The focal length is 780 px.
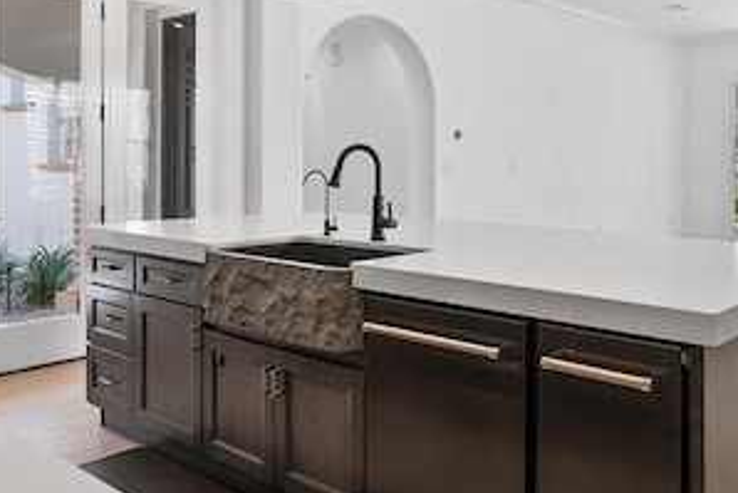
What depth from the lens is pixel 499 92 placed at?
7.06 m

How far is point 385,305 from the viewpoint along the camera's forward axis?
7.40 feet

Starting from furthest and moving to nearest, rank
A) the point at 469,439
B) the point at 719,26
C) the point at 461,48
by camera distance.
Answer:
1. the point at 719,26
2. the point at 461,48
3. the point at 469,439

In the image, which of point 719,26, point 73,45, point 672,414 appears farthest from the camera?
point 719,26

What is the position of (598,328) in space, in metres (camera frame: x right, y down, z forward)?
(0.53, 0.18, 1.75)

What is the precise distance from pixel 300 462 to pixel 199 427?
0.60 metres

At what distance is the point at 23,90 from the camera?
4.52 metres

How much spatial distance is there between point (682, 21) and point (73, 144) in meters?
6.60

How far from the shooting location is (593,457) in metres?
1.79

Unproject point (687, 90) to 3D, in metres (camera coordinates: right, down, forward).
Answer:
(4.35, -2.12, 10.02)

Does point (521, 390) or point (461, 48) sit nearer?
point (521, 390)

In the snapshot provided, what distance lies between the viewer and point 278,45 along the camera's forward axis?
5415 millimetres

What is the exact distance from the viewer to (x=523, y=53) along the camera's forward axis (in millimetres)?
7298

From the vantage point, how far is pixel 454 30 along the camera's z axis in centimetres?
652

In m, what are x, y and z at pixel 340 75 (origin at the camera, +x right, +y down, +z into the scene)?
(-0.26, -1.66, 7.44)

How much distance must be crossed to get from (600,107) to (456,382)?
23.0 ft

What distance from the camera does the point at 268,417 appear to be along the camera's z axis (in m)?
2.72

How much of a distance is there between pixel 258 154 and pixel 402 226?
238 centimetres

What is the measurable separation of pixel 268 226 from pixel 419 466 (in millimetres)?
1505

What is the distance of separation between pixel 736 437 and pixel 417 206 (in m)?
4.94

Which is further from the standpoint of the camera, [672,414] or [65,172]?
[65,172]

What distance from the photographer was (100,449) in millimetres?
3472

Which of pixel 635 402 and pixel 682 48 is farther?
pixel 682 48
